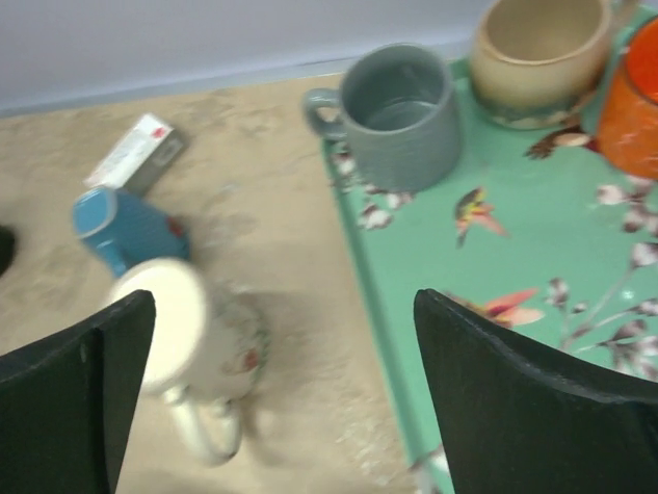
Moving the green floral tray near (563, 244) over to the grey mug near (411, 135) requires a horizontal shift in the frame to the left.
The grey mug near (411, 135) is the target; the vertical direction the green floral tray near (563, 244) needs to travel in the image is up.
